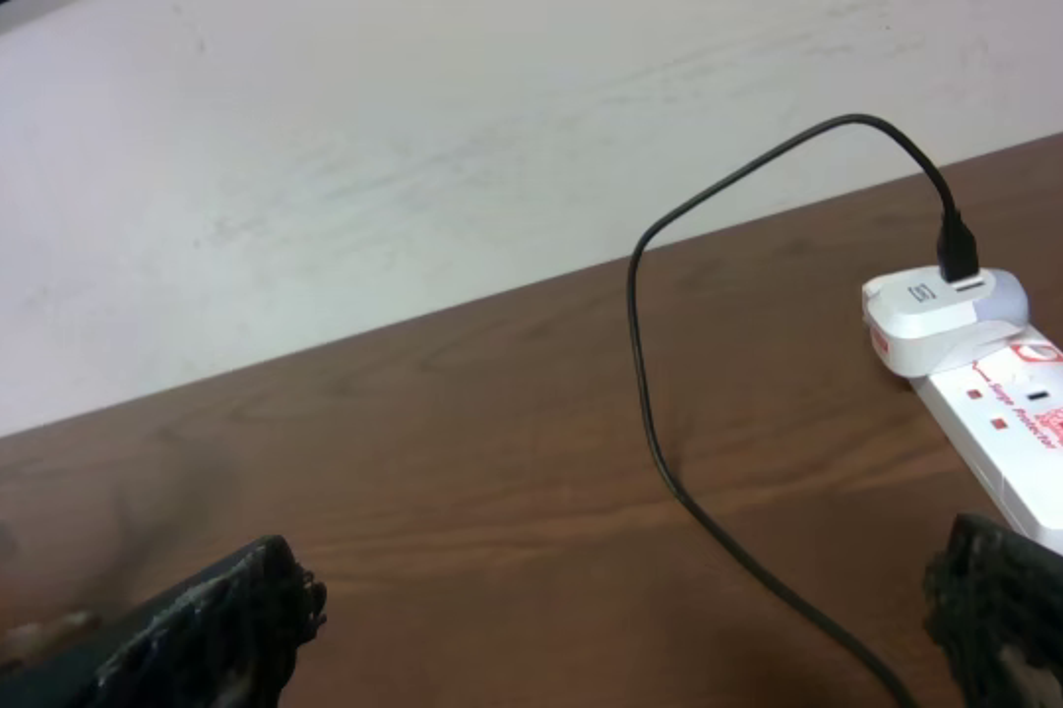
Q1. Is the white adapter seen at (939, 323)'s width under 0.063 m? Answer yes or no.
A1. Yes.

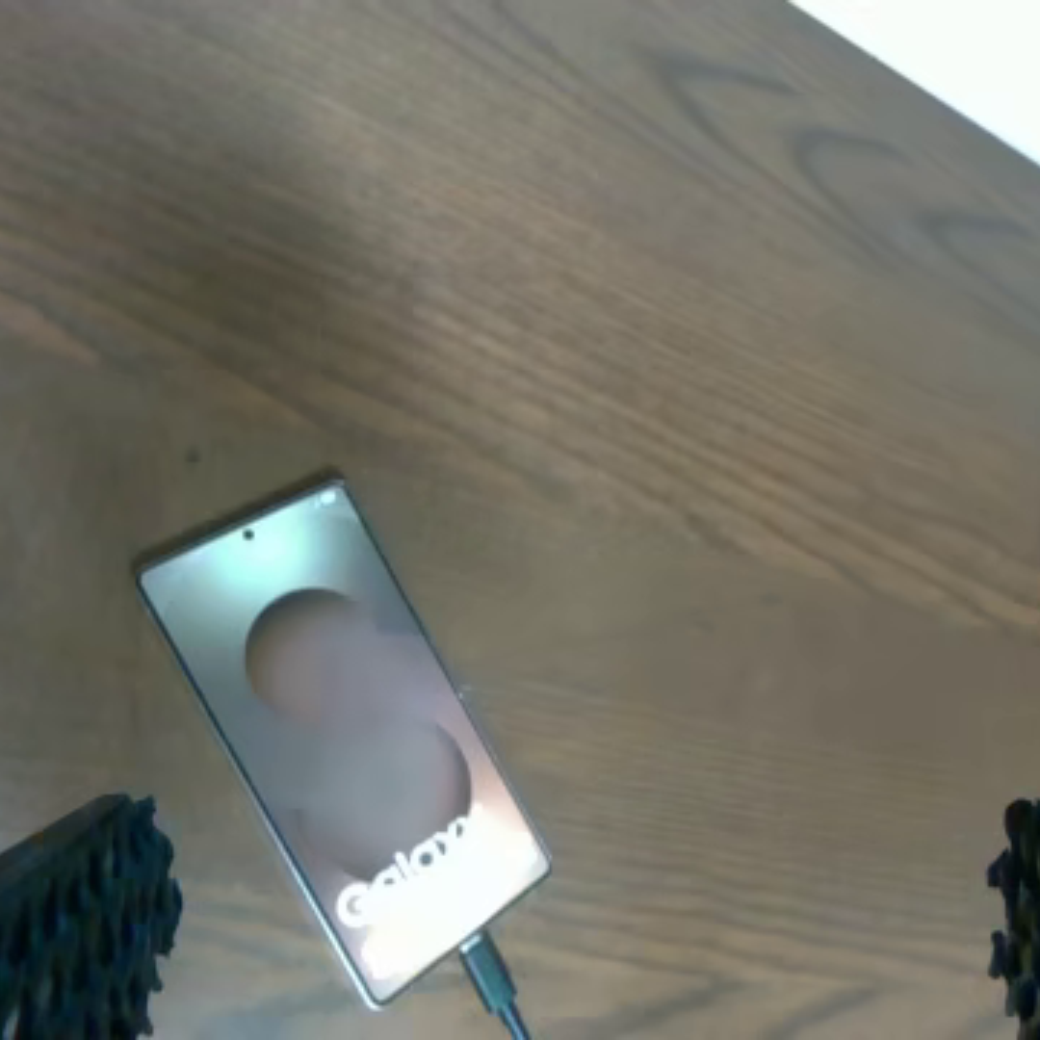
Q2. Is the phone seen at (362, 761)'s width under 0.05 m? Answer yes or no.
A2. No.

